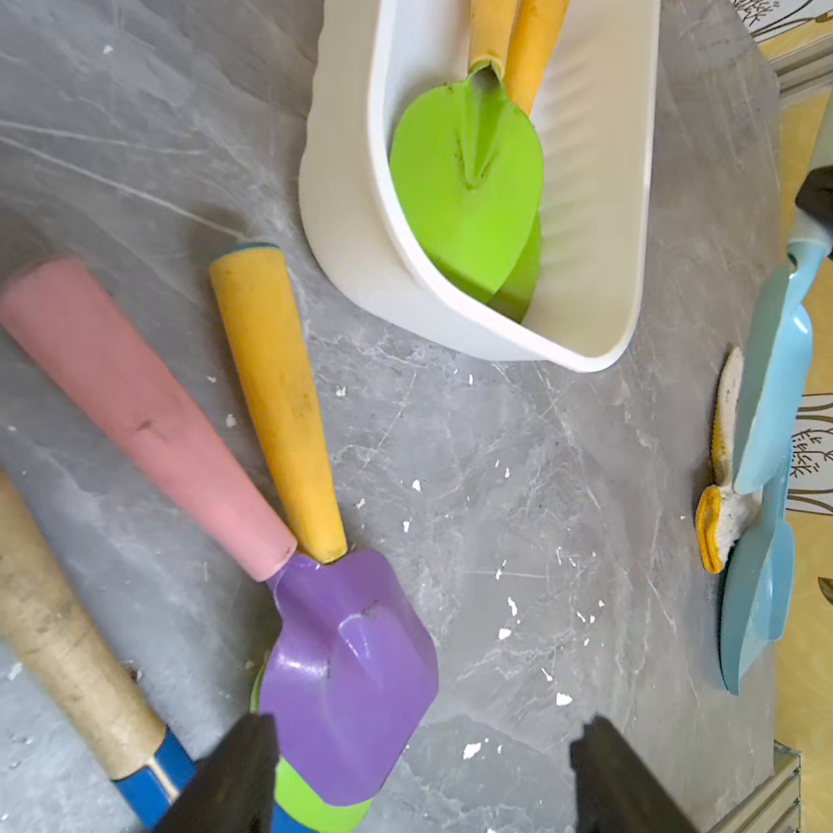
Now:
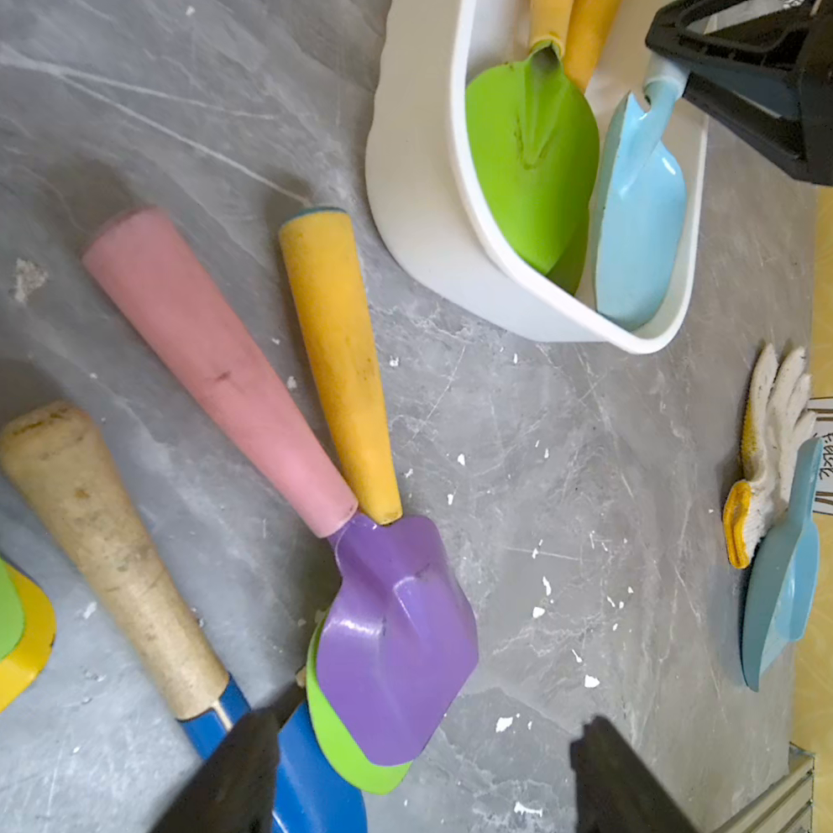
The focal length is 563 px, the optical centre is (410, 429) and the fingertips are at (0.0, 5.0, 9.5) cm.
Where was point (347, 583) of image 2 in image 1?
[287, 626]
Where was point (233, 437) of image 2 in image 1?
[160, 484]
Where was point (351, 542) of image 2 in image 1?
[290, 584]
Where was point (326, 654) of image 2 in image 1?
[268, 701]
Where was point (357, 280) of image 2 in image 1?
[292, 314]
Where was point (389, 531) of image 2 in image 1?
[332, 569]
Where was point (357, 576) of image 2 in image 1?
[298, 618]
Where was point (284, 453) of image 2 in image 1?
[214, 499]
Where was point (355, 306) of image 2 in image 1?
[289, 342]
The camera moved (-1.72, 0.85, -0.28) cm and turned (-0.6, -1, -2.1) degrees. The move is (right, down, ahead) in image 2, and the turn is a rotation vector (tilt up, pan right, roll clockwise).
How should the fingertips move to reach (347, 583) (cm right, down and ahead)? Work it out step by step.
Match in image 1: (287, 626)
Lens distortion: small
With the camera's turn undone = (287, 626) rotated by (0.6, 1, 2.1) degrees = (291, 614)
Disparity in x = 291 - 347 = -56 px
Pixels from centre = 291 - 410 = -119 px
Depth = (focal length × move right - pixels from centre × move ahead) / disparity = (563 × (-1.72) - (-119) × (-0.28)) / (-56) = (-968.36 - 33.32) / (-56) = -1001.68 / (-56) = 17.9 cm
Right of the camera ≈ -2.0 cm
Down from the camera ≈ 4.6 cm
From the fingertips = (right, down, depth) - fingertips = (-2.0, 4.6, 17.9) - (0.0, 5.0, 9.5) = (-2.0, -0.4, 8.4) cm
Would closing now pinch that exact spot? no
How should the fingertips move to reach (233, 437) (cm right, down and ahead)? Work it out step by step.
Match in image 1: (160, 484)
Lens distortion: small
With the camera's turn undone = (160, 484) rotated by (0.6, 1, 2.1) degrees = (170, 469)
Disparity in x = 170 - 233 = -63 px
Pixels from centre = 170 - 410 = -240 px
Depth = (focal length × move right - pixels from centre × move ahead) / disparity = (563 × (-1.72) - (-240) × (-0.28)) / (-63) = (-968.36 - 67.2) / (-63) = -1035.56 / (-63) = 16.4 cm
Right of the camera = (x - centre x) × depth / focal length = (233 - 410) × 16.4 / 563 = -5.2 cm
Down from the camera = (y - centre y) × depth / focal length = (437 - 429) × 16.4 / 563 = 0.2 cm
From the fingertips = (right, down, depth) - fingertips = (-5.2, 0.2, 16.4) - (0.0, 5.0, 9.5) = (-5.2, -4.8, 6.9) cm
Would closing now pinch that exact spot? no
